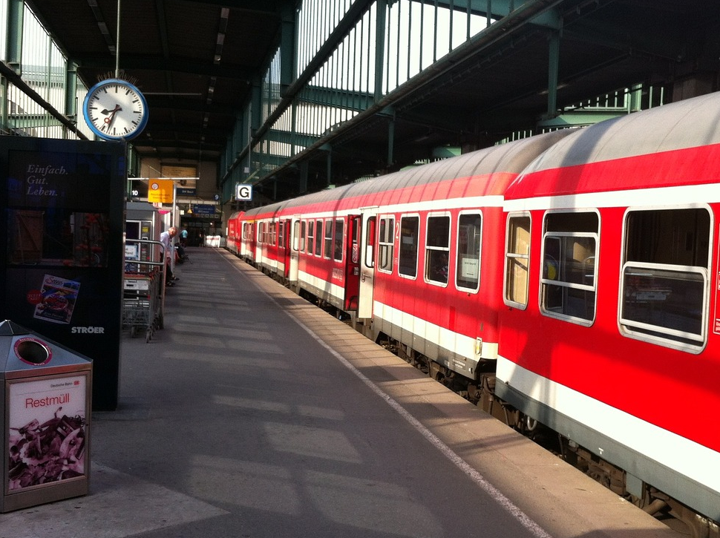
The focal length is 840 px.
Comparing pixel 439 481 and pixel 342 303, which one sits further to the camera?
pixel 342 303

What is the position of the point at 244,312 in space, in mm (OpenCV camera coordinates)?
(-2922, 1094, 21521)

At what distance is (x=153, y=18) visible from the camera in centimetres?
4098

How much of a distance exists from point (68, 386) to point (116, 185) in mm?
3315

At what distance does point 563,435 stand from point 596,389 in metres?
0.80

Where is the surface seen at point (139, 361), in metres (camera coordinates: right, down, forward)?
(-3.35, 1.40, 12.95)

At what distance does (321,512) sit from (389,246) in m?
8.94

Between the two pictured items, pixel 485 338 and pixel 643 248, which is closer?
pixel 643 248

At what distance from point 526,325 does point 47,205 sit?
5065mm

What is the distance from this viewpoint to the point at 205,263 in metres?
50.4

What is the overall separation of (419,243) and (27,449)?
758cm

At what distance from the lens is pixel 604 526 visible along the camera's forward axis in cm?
601

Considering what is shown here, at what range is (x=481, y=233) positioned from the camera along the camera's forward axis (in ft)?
32.4

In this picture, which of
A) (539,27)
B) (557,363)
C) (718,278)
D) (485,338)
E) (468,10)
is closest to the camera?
(718,278)

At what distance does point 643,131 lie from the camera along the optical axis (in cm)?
648

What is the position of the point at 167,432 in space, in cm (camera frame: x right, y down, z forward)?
(-192, 163, 848)

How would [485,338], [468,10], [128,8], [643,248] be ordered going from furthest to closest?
[128,8], [468,10], [485,338], [643,248]

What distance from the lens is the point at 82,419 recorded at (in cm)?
632

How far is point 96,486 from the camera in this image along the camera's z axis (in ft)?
21.7

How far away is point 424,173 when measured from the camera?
1343 cm

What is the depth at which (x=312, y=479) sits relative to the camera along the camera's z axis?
7.01m

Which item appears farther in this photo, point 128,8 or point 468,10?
point 128,8

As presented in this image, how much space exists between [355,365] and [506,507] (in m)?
7.09
